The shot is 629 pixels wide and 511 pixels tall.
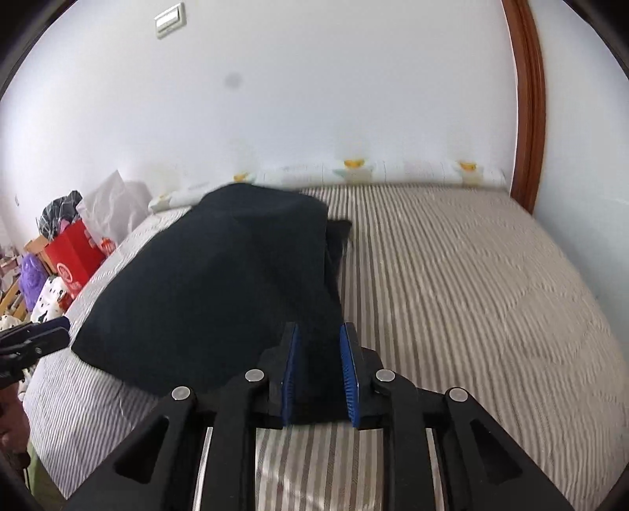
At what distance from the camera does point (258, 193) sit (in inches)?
12.38

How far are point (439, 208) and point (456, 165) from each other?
0.159 meters

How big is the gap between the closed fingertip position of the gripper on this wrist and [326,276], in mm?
59

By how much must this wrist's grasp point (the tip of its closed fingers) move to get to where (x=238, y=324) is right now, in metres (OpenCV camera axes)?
(-0.052, -0.002, 0.015)

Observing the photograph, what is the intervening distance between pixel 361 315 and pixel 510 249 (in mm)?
238

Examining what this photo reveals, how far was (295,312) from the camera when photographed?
0.499ft

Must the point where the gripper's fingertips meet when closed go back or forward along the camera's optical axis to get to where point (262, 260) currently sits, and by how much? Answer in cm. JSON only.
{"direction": "forward", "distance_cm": 5.2}

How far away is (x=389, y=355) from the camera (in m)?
0.190

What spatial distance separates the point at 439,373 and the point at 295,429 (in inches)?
4.69

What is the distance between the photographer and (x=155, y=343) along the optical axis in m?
0.137

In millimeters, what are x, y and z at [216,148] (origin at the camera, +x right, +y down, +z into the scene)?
(-241, -278, 487)

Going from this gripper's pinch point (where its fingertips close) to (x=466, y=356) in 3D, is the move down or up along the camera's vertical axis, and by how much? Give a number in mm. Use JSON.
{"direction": "down", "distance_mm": 38}

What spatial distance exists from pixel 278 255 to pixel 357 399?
0.444 feet

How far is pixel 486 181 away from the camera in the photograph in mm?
402

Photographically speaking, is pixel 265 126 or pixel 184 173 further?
pixel 184 173

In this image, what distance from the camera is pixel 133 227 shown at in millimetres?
555

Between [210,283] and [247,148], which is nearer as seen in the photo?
[210,283]

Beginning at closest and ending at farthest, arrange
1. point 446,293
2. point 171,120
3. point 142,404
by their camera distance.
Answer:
point 142,404 → point 446,293 → point 171,120

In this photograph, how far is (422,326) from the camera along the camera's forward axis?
20.5 centimetres

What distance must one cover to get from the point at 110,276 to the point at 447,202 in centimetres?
65.2

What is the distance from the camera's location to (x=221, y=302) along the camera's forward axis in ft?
0.507

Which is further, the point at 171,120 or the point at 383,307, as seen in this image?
the point at 171,120

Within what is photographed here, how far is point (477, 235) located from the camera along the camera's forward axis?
294mm

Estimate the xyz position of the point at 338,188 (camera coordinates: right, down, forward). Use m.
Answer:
(0.037, -0.157, 0.462)

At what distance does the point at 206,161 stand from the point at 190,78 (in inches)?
8.82

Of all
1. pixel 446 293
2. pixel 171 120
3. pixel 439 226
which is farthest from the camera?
pixel 171 120

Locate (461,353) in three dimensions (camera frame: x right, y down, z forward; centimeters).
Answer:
(12.1, 7.3, 17.6)
